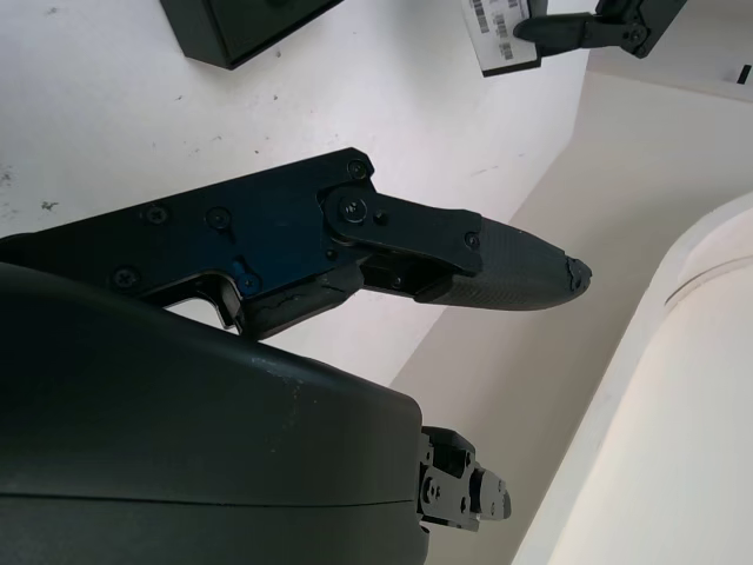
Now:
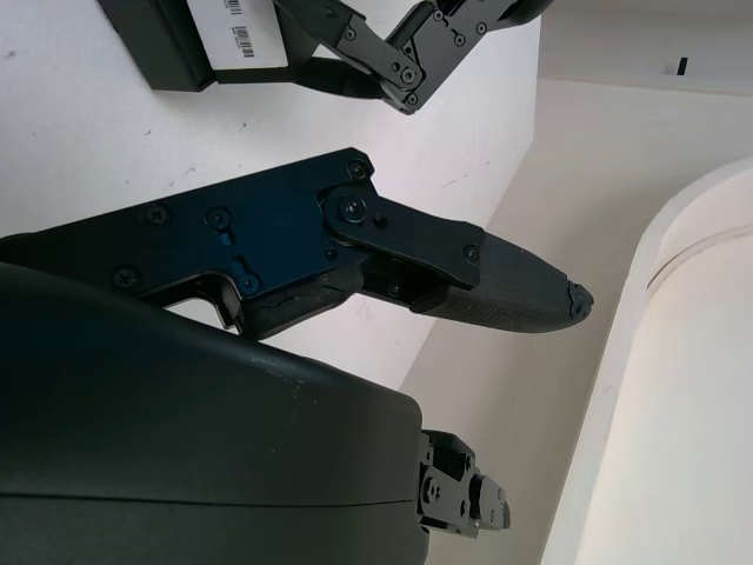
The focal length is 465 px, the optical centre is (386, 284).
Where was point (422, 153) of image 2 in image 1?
[454, 141]
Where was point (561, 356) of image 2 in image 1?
[568, 358]
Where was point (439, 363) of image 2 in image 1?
[445, 348]
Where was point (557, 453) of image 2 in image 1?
[549, 453]
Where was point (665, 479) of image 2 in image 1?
[652, 494]
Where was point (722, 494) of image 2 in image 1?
[708, 518]
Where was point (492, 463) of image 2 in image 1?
[483, 453]
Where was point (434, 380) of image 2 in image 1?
[438, 365]
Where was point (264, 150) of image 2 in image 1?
[292, 124]
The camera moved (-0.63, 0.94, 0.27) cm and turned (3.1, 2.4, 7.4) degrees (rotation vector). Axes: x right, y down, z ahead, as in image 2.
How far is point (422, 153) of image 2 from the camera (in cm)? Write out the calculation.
Match in image 1: (454, 141)
Lens distortion: small
With the camera's turn undone = (454, 141) rotated by (-3.1, -2.4, -7.4) degrees = (416, 162)
Parallax in y = 162 - 153 = 9 px, too small to triangulate
Estimated depth ≈ 52.9 cm
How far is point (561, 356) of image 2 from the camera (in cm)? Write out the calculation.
Match in image 1: (568, 358)
Lens distortion: small
With the camera's turn undone = (568, 358) rotated by (-3.1, -2.4, -7.4) degrees = (557, 360)
Parallax in x = 557 - 561 = -4 px, too small to triangulate
Estimated depth ≈ 94.7 cm
